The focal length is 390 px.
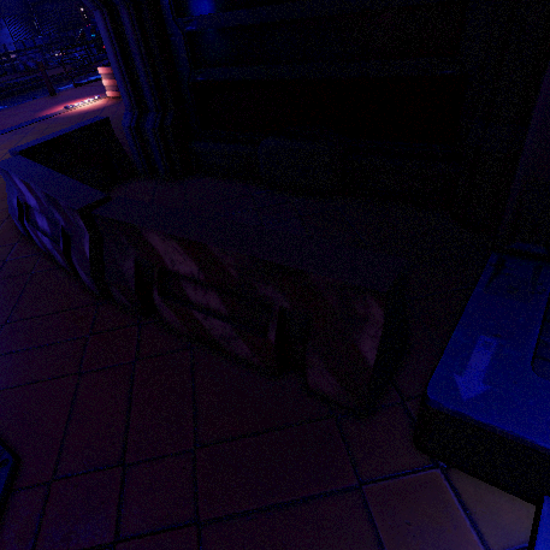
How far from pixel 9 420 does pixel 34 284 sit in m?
1.86

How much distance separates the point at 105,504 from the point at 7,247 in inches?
161

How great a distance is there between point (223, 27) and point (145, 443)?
15.4 ft

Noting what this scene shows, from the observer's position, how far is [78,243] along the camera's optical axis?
11.7 feet

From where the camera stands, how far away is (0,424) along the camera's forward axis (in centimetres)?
255

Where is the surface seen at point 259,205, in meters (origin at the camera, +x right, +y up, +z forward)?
(-0.21, 0.84, 4.92)

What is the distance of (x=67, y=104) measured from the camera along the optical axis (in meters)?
12.7

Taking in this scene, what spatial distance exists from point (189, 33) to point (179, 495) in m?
5.37

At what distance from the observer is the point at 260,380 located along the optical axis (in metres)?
2.62

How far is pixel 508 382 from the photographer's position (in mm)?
1900

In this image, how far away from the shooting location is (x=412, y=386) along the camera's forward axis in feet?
8.04

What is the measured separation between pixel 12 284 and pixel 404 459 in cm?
421

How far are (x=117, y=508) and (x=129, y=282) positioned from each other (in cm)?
176

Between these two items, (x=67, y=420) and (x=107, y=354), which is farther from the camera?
(x=107, y=354)

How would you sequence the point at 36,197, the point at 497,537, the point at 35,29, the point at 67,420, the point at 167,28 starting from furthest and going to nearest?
the point at 35,29 → the point at 167,28 → the point at 36,197 → the point at 67,420 → the point at 497,537

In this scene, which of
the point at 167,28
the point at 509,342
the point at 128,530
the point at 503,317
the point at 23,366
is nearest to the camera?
the point at 128,530

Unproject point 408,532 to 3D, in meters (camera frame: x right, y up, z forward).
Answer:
(0.64, -1.25, 1.76)

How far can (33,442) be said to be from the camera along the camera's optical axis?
7.87ft

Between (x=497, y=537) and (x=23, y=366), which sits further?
(x=23, y=366)

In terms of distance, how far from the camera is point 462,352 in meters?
2.09

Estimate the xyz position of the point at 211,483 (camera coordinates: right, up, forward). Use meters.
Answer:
(-0.36, -1.19, 2.05)

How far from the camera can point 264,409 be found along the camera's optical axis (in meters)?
2.42

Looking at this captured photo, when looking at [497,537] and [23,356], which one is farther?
[23,356]
